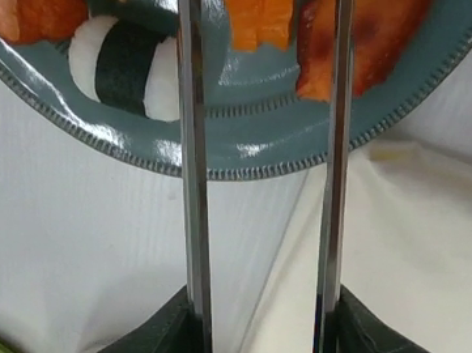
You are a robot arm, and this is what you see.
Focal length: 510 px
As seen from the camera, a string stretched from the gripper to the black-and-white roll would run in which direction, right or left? Left
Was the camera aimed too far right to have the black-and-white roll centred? Yes
